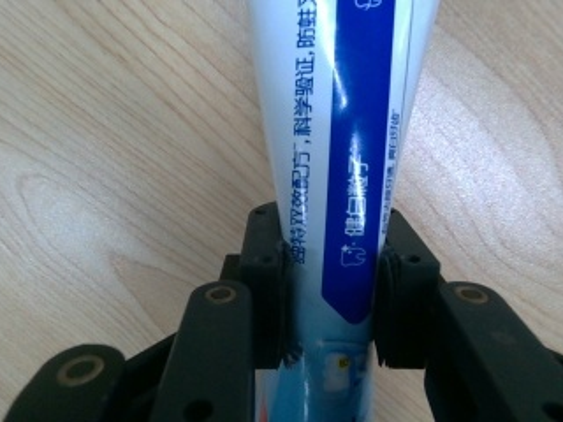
Could you estimate how far the toothpaste tube at [338, 132] is from the camera? Tell me briefly. Close to 7.1 centimetres.
does the surface at [321, 243] exceed 3 centimetres in distance from the camera yes
Are the camera and the surface at [65, 162] separated by more than 6 centimetres? yes
the surface at [312, 370] vs the surface at [180, 81], which is further away
Tell me briefly. The surface at [180, 81] is further.
The surface at [555, 162] — depth? Tell me briefly. It's 12.3 centimetres away.
How far away does the surface at [143, 266] sit from the point where this was shot? Tell me briefly. I'd estimate 14.1 centimetres.
the camera and the surface at [560, 118] less than 8 centimetres apart? no
Taking depth into account, what's the distance between the surface at [180, 81] and the toothpaste tube at [338, 132]? Tell me briefly. Close to 8.1 centimetres.
